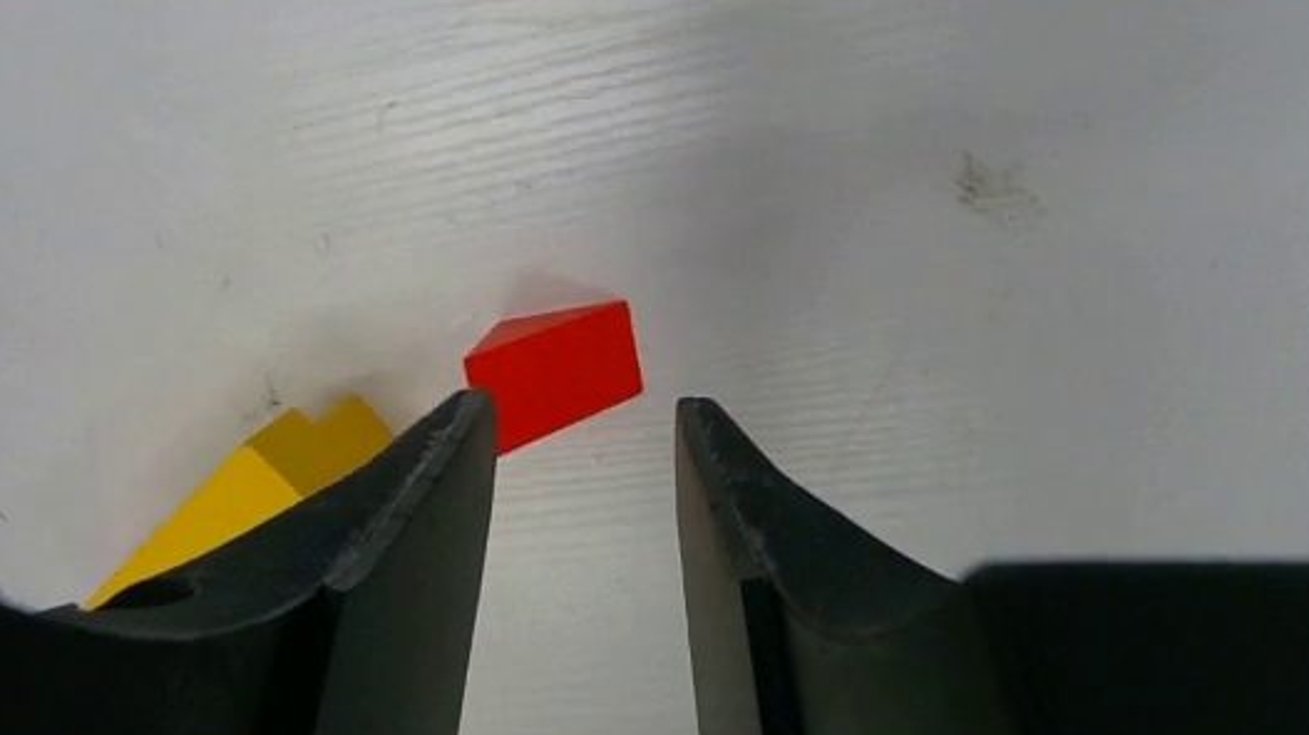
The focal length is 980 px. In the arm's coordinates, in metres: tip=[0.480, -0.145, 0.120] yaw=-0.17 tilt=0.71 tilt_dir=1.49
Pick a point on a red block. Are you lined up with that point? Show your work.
Red block: at (557, 368)
Going straight down, the gripper lands at: (628, 304)
Gap right in the picture ≈ -0.016 m
Gap up in the picture ≈ -0.013 m
Picture right, in the arm's axes = (cos(yaw), sin(yaw)) = (cos(-0.17), sin(-0.17)) = (0.986, -0.169)
Picture up, in the arm's axes = (-sin(yaw), cos(yaw)) = (0.169, 0.986)
Move = gap right * picture right + gap up * picture up = -0.016 * (0.986, -0.169) + (-0.013) * (0.169, 0.986) = (-0.018, -0.010) m
New position = tip + move = (0.480, -0.145) + (-0.018, -0.010) = (0.462, -0.155) m
Length of the move = sqrt((-0.018)^2 + (-0.010)^2) = 0.021 m
Lined up (within 0.02 m)? 0.021 >= 0.02, so no
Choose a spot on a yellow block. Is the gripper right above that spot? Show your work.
Yellow block: at (296, 455)
Going straight down, the gripper lands at: (628, 304)
Gap right in the picture ≈ -0.074 m
Gap up in the picture ≈ -0.031 m
Picture right, in the arm's axes = (cos(yaw), sin(yaw)) = (cos(-0.17), sin(-0.17)) = (0.986, -0.169)
Picture up, in the arm's axes = (-sin(yaw), cos(yaw)) = (0.169, 0.986)
Move = gap right * picture right + gap up * picture up = -0.074 * (0.986, -0.169) + (-0.031) * (0.169, 0.986) = (-0.078, -0.018) m
New position = tip + move = (0.480, -0.145) + (-0.078, -0.018) = (0.402, -0.163) m
Length of the move = sqrt((-0.078)^2 + (-0.018)^2) = 0.080 m
Lined up (within 0.02 m)? 0.080 >= 0.02, so no
